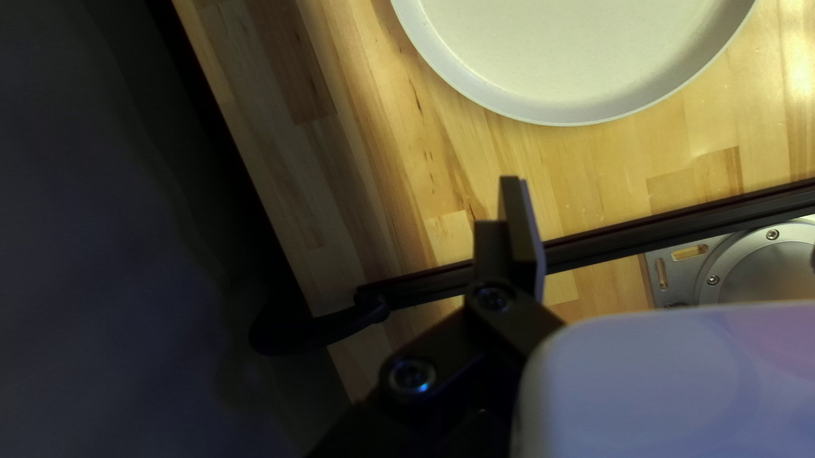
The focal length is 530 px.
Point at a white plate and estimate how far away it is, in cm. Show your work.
Position in the image: (578, 7)
Opposite edges: (399, 21), (744, 21)
Size in the image = 744 - 399 = 345 px
True size ~ 22.4 cm
Distance = focal length * true size / size in the image = 530 * 22.4 / 345 = 34.4 cm
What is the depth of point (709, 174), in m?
0.403
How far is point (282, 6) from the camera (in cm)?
36.9
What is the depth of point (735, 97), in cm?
38.1
